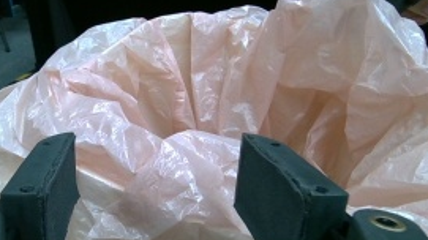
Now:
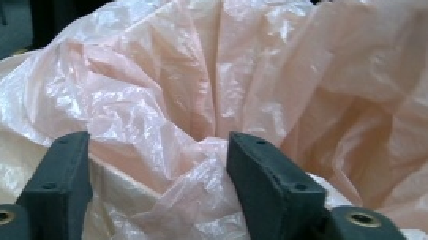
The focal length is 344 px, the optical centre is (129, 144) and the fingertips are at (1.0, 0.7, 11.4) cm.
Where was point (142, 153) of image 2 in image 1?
[110, 153]
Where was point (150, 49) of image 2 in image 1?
[126, 67]
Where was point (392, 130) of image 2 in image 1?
[347, 116]
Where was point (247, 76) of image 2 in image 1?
[219, 82]
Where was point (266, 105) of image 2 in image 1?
[236, 106]
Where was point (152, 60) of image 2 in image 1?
[129, 77]
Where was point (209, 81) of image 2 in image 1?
[185, 90]
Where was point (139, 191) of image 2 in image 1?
[110, 186]
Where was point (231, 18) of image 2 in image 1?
[200, 32]
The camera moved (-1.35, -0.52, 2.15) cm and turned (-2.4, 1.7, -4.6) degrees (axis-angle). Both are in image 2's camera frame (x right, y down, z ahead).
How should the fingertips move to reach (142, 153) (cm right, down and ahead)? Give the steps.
Match in image 1: (110, 153)
Lens distortion: small
Without the rotation = (110, 153) rotated by (2.4, -1.7, 4.6) degrees = (100, 137)
Disparity in x = 100 - 142 = -42 px
Pixels from centre = 100 - 129 = -29 px
Depth = (focal length * move right - pixels from centre * move ahead) / disparity = (344 * (-1.35) - (-29) * 2.15) / (-42) = (-464.4 - (-62.35)) / (-42) = -402.05 / (-42) = 9.6 cm
Right of the camera = (x - centre x) * depth / focal length = (142 - 129) * 9.6 / 344 = 0.4 cm
Down from the camera = (y - centre y) * depth / focal length = (153 - 144) * 9.6 / 344 = 0.3 cm
Offset = (right, down, depth) - fingertips = (0.4, 0.3, 9.6) - (1.0, 0.7, 11.4) = (-0.6, -0.4, -1.8) cm
Would the fingertips close on that exact spot? yes
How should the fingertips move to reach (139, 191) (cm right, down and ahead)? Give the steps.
Match in image 1: (110, 186)
Lens distortion: small
Without the rotation = (110, 186) rotated by (2.4, -1.7, 4.6) degrees = (97, 169)
Disparity in x = 97 - 139 = -42 px
Pixels from centre = 97 - 129 = -32 px
Depth = (focal length * move right - pixels from centre * move ahead) / disparity = (344 * (-1.35) - (-32) * 2.15) / (-42) = (-464.4 - (-68.8)) / (-42) = -395.6 / (-42) = 9.4 cm
Right of the camera = (x - centre x) * depth / focal length = (139 - 129) * 9.4 / 344 = 0.3 cm
Down from the camera = (y - centre y) * depth / focal length = (191 - 144) * 9.4 / 344 = 1.3 cm
Offset = (right, down, depth) - fingertips = (0.3, 1.3, 9.4) - (1.0, 0.7, 11.4) = (-0.7, 0.6, -2.0) cm
Would the fingertips close on that exact spot? yes
